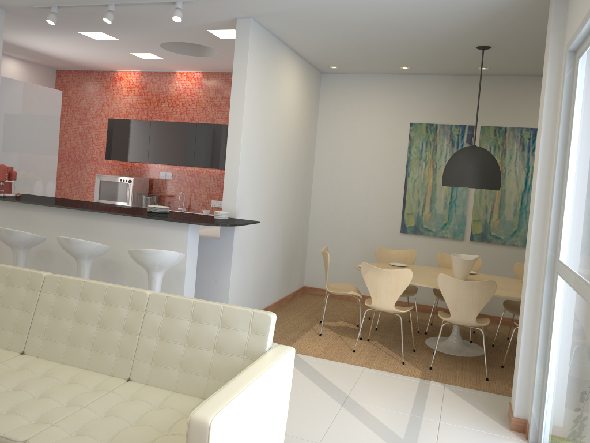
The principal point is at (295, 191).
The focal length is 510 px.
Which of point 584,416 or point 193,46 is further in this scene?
point 193,46

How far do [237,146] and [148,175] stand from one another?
12.2ft

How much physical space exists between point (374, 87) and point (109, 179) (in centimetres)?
429

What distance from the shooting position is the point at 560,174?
3396 mm

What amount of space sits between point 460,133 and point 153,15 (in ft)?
13.3

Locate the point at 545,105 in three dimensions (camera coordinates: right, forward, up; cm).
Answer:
(175, 357, 60)

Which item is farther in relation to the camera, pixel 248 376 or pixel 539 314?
pixel 539 314

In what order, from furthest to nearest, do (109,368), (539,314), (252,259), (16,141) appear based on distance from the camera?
(16,141)
(252,259)
(539,314)
(109,368)

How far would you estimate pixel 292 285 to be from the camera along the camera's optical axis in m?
6.96

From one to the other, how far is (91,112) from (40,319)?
6.21 meters

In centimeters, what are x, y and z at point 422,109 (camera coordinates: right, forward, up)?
(172, 689, 111)

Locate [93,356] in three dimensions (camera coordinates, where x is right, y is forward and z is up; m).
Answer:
(-1.18, 2.99, -0.97)

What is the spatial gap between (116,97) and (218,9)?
4308 mm

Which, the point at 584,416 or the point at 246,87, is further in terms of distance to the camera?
the point at 246,87

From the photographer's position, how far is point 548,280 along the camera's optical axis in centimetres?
342

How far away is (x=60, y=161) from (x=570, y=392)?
849 cm

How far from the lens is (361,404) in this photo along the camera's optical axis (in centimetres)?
385

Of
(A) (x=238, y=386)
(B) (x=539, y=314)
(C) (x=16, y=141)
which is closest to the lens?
(A) (x=238, y=386)

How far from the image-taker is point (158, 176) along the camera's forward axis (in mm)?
8252

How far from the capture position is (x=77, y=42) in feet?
22.2

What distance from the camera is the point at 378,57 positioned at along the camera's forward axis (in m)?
6.22

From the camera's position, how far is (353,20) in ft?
15.9

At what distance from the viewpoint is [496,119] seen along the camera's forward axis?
259 inches
